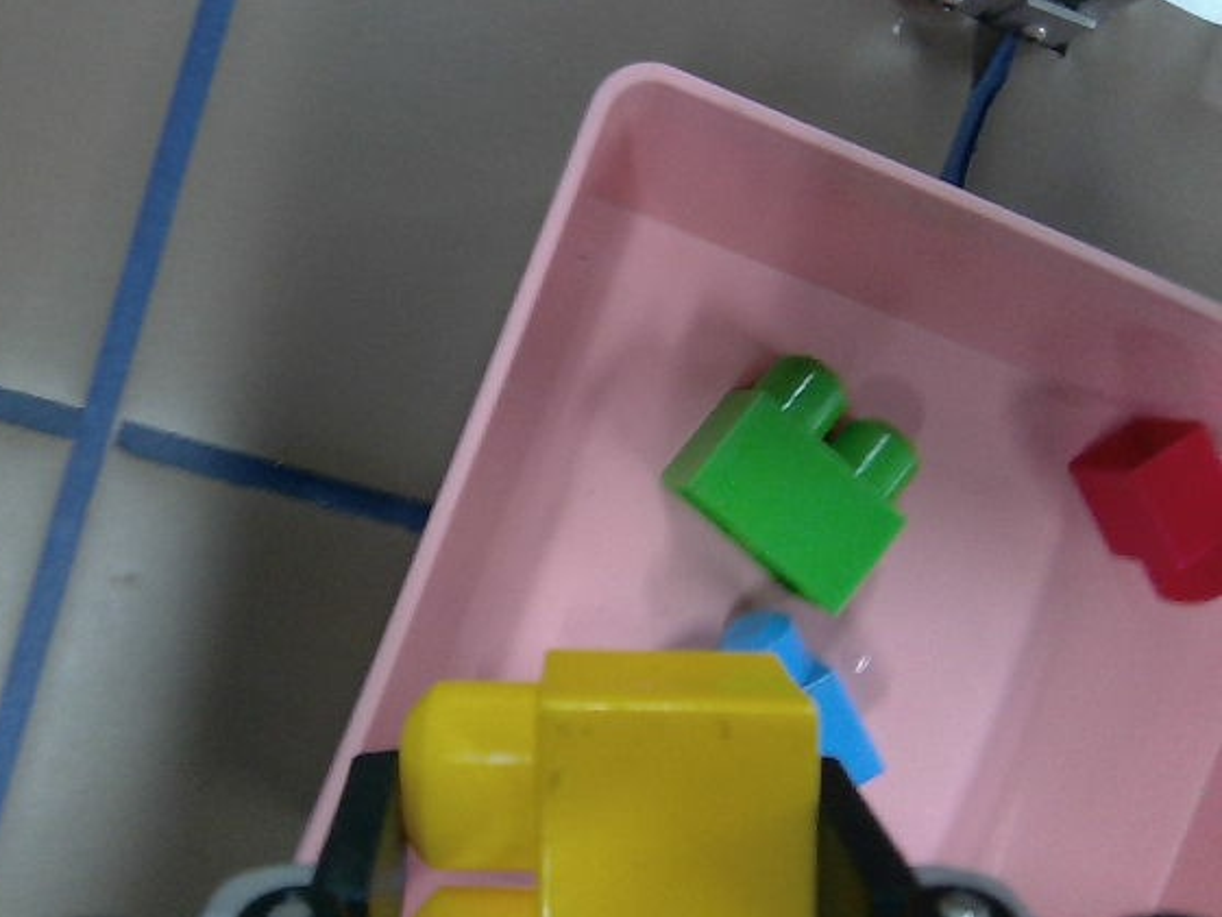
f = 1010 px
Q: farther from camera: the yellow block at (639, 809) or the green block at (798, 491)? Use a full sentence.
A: Of the yellow block at (639, 809) and the green block at (798, 491), the camera is farther from the green block.
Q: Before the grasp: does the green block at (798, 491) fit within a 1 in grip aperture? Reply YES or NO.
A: NO
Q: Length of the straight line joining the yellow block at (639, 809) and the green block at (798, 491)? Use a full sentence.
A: The direct distance between the yellow block at (639, 809) and the green block at (798, 491) works out to 155 mm.
